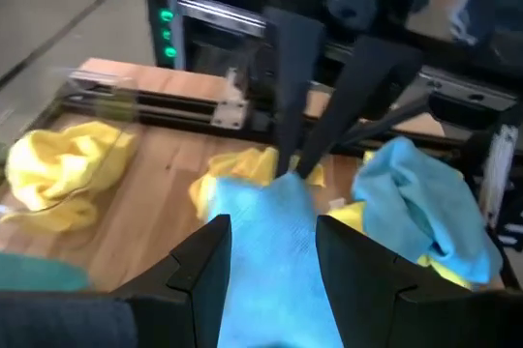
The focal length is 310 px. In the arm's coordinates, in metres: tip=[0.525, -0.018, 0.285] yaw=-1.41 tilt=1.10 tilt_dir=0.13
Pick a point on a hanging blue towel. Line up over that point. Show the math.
Hanging blue towel: pixel (270, 241)
Where the gripper would land: (273, 253)
Gap right in the image ≈ -0.001 m
Gap up in the image ≈ 0.004 m
Image right, in the arm's axes = (cos(yaw), sin(yaw)) = (cos(-1.41), sin(-1.41)) = (0.160, -0.987)
Image up, in the arm's axes = (-sin(yaw), cos(yaw)) = (0.987, 0.160)
Move = gap right * image right + gap up * image up = -0.001 * (0.160, -0.987) + 0.004 * (0.987, 0.160) = (0.004, 0.002) m
New position = tip + move = (0.525, -0.018) + (0.004, 0.002) = (0.529, -0.016) m
Distance to move = sqrt(0.004^2 + 0.002^2) = 0.004 m
Lined up already (within 0.02 m)? 0.004 < 0.02, so yes
